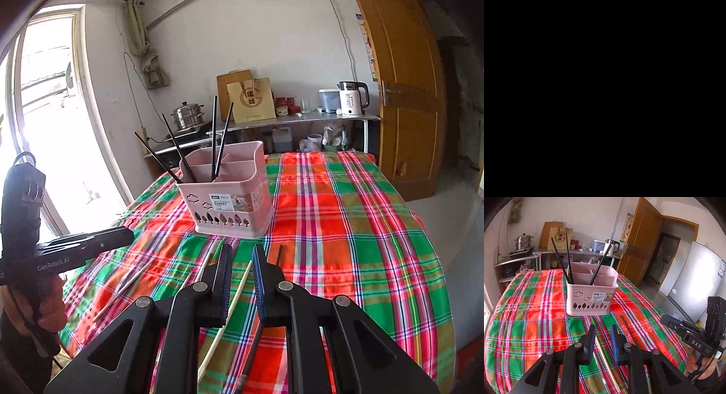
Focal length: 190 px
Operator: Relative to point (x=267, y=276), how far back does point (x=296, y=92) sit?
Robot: 121.4 centimetres
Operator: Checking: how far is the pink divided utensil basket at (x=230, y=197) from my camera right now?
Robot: 28.4 centimetres
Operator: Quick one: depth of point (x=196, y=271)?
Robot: 27.6 centimetres
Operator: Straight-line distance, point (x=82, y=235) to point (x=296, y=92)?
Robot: 162.3 centimetres
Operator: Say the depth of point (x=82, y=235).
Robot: 16.2 centimetres
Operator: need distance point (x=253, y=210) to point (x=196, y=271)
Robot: 13.3 centimetres
